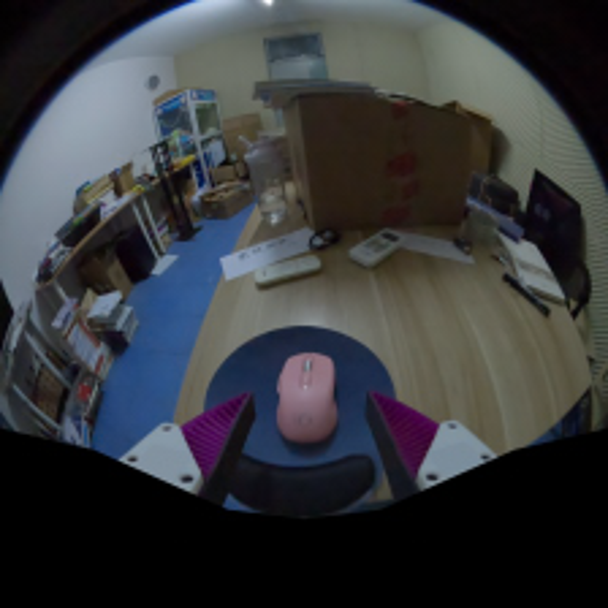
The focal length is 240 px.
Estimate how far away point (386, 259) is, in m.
0.431
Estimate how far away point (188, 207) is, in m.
2.459
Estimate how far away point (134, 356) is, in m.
1.170
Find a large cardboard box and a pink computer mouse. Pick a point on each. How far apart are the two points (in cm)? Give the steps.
Large cardboard box: at (356, 161), depth ≈ 39.7 cm
Pink computer mouse: at (308, 413), depth ≈ 21.3 cm
Difference in the image plane ≈ 39.7 cm
Depth difference = 39.7 − 21.3 = 18.4 cm
Distance = √(difference in the image plane² + depth difference²) = √(39.7² + 18.4²) = 43.8 cm
